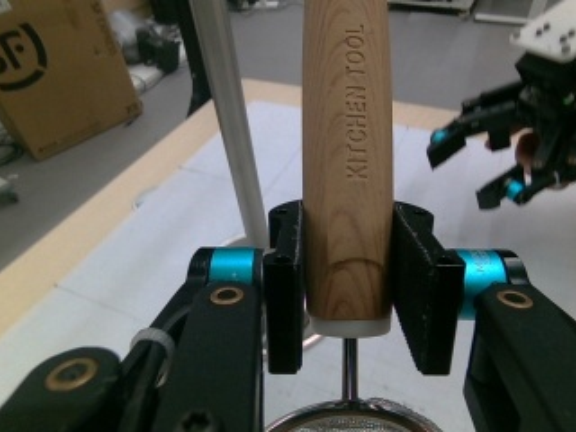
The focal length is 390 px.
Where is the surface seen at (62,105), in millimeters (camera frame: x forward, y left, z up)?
(1612, 911, 449)

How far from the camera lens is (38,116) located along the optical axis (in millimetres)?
1569

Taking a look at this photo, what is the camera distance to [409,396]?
11.28 inches

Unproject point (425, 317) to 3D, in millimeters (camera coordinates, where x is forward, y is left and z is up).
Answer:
(78, -28, -21)

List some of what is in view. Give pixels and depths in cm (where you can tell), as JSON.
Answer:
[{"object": "strainer", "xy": [351, 416]}, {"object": "wooden handle", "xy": [348, 162], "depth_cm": 9.5}]

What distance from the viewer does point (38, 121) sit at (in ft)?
5.18

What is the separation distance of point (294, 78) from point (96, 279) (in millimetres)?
1878

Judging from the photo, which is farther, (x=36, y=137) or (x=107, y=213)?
(x=36, y=137)

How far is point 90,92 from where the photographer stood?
5.503 feet

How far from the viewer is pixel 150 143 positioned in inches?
67.15

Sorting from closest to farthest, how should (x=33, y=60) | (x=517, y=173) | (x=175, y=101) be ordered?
(x=517, y=173) → (x=33, y=60) → (x=175, y=101)

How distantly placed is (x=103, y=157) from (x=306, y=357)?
1.58 meters

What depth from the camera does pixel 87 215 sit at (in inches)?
18.82

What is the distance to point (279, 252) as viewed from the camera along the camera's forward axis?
0.08 metres

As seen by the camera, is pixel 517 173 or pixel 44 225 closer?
pixel 517 173

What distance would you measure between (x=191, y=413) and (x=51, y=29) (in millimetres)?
1812

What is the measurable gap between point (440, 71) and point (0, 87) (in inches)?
80.39

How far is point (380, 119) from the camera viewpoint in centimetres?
9.7
